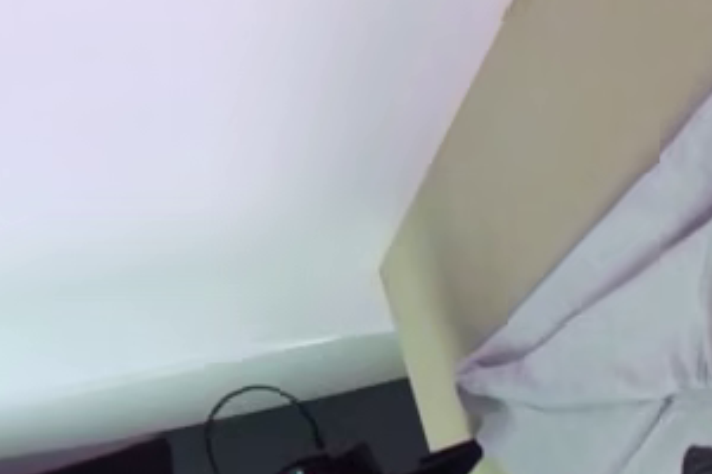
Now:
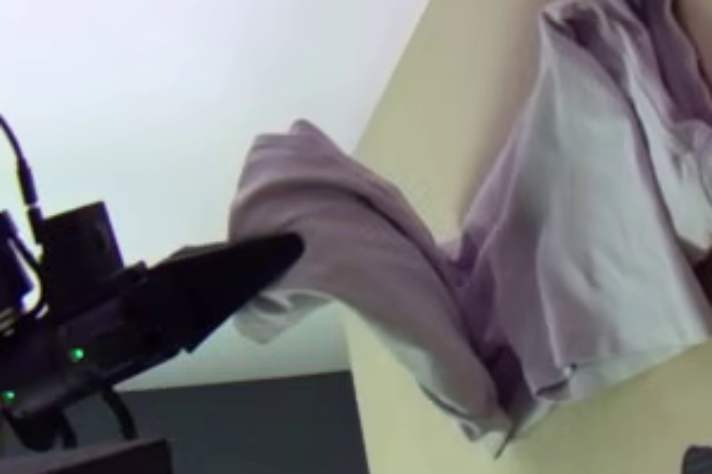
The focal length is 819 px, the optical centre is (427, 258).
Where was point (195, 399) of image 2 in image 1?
[267, 424]
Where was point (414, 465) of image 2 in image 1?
out of view
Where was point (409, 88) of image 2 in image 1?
[453, 181]
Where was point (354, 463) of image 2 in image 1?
out of view
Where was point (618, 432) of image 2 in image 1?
out of view
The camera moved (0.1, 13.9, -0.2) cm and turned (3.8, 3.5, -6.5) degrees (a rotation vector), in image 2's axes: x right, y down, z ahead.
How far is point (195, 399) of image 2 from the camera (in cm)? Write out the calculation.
In image 1: (267, 424)
Lens distortion: too large to triangulate
Estimated depth ≈ 187.5 cm
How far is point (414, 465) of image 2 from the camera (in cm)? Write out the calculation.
In image 1: out of view, so can't triangulate
Estimated depth ≈ 82.3 cm
